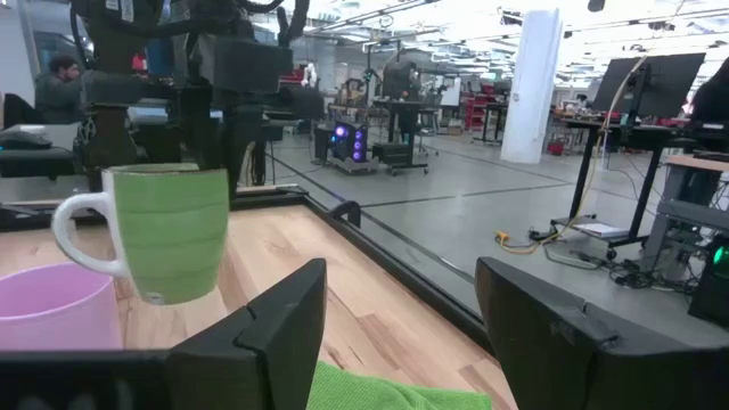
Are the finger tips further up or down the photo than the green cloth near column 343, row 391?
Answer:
Up
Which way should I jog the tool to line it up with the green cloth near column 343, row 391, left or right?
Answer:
Left
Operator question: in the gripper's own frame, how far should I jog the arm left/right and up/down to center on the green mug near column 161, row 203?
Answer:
15.5 cm to the left; 3.3 cm down
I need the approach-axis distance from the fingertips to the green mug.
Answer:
14.7 cm
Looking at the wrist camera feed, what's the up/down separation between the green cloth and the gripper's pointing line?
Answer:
15.3 cm down
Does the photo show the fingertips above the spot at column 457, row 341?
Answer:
Yes
